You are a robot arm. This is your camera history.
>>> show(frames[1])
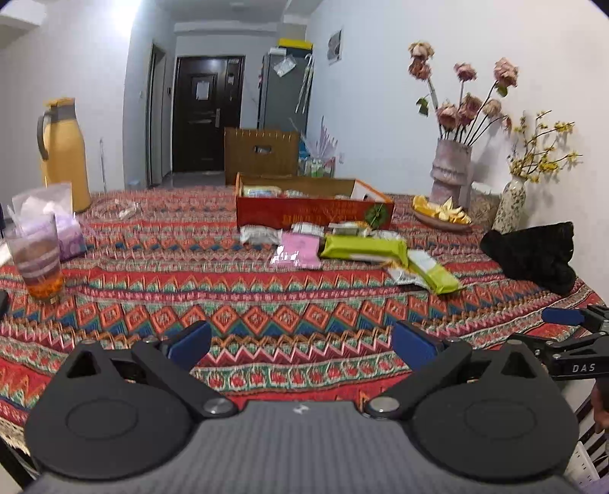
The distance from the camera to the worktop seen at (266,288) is 375 mm.
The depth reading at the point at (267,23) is 3476 mm.
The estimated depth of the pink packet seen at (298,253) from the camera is 440 mm.
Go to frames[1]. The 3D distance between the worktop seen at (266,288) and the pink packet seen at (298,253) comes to 90 mm.
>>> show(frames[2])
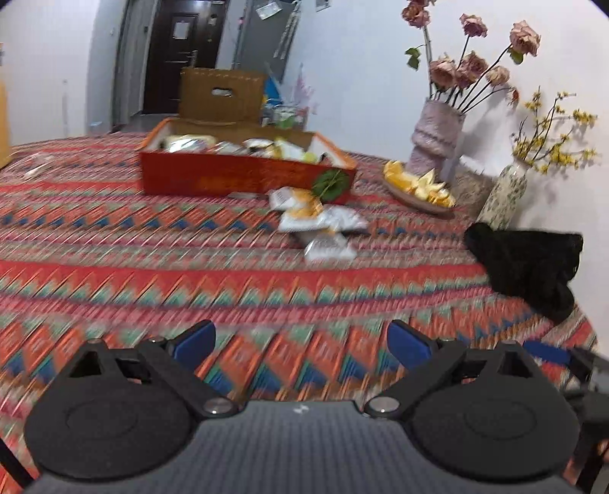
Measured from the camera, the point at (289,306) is 261 mm away.
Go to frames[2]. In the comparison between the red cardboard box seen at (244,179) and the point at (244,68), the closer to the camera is the red cardboard box seen at (244,179).
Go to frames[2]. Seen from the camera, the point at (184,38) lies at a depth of 3216 mm.
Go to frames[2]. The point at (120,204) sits 332 mm from the camera.
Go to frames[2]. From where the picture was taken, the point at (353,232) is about 402 mm away.
